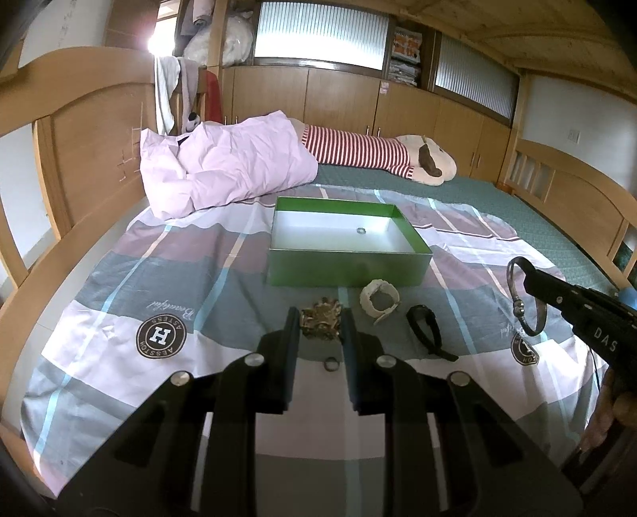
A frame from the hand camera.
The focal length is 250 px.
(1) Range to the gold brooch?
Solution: 0.13 meters.
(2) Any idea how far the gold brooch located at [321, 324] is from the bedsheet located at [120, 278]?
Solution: 0.42 meters.
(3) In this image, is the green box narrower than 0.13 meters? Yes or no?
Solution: No.
